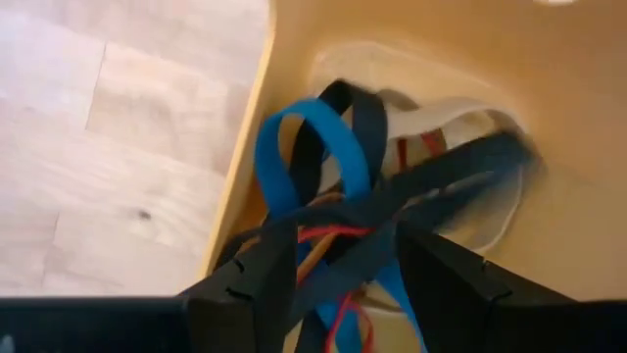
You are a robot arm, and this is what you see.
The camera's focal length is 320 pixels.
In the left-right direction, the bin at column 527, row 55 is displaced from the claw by 75 mm to the right.
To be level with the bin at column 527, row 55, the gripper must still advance 40 mm.
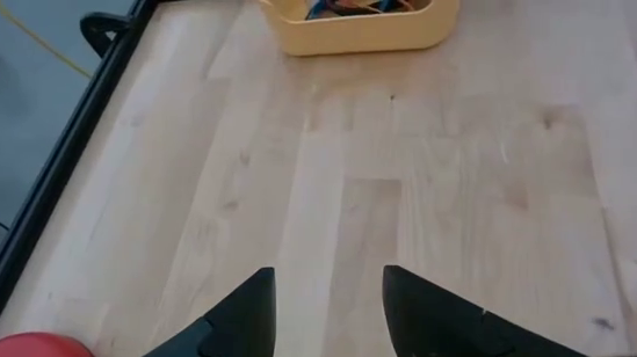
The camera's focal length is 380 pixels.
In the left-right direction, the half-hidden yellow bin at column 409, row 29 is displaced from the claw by 98 mm to the right.
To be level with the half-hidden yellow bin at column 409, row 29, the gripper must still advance 291 mm.
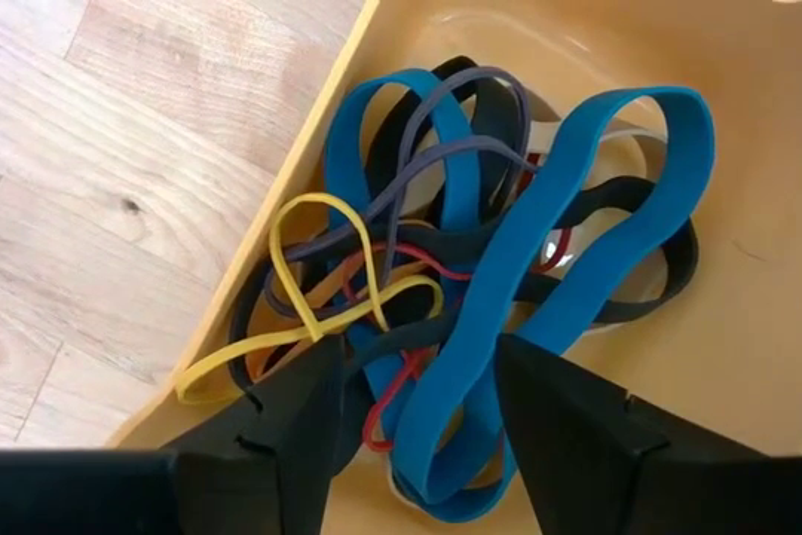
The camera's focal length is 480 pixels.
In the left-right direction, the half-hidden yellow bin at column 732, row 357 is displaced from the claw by 88 mm to the right.
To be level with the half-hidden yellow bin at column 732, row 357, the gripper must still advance 18 mm.
